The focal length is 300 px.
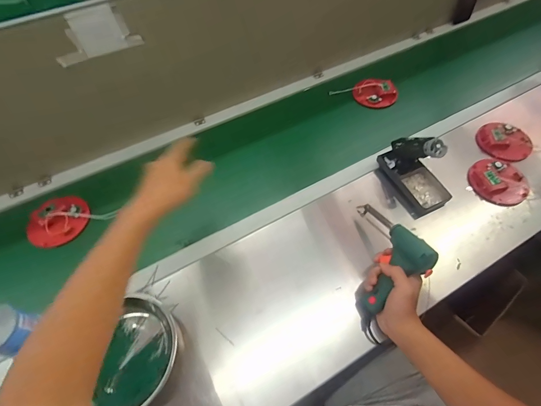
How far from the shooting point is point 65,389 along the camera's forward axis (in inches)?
10.92

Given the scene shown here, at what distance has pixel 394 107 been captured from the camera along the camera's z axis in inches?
44.32

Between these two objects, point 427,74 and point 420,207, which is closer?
point 420,207

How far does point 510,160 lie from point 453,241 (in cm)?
25.8

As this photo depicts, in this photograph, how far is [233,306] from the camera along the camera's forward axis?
71.6cm

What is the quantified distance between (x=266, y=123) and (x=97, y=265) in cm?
73.1

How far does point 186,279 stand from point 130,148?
0.36m

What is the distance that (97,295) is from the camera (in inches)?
13.60

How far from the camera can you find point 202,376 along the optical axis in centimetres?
64.3

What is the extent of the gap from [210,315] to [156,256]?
1.245 ft

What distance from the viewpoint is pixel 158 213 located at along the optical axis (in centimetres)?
43.0

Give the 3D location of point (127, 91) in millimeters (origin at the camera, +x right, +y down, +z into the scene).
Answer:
(-449, -350, 977)

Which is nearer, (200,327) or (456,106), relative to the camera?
(200,327)

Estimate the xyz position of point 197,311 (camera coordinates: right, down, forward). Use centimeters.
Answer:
(-17.1, 25.6, 70.1)

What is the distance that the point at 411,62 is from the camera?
102.8 centimetres

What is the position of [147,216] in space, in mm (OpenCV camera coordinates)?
(-168, 19, 419)

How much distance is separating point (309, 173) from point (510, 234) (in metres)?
0.60

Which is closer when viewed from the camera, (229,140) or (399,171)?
(399,171)

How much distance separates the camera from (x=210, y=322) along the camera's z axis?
0.70 m

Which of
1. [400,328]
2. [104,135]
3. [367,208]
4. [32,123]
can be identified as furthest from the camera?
[104,135]

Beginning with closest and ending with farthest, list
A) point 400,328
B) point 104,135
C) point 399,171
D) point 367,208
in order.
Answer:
point 400,328
point 367,208
point 399,171
point 104,135

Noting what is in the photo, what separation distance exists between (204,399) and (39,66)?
94.3cm

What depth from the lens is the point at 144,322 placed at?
52.5 centimetres
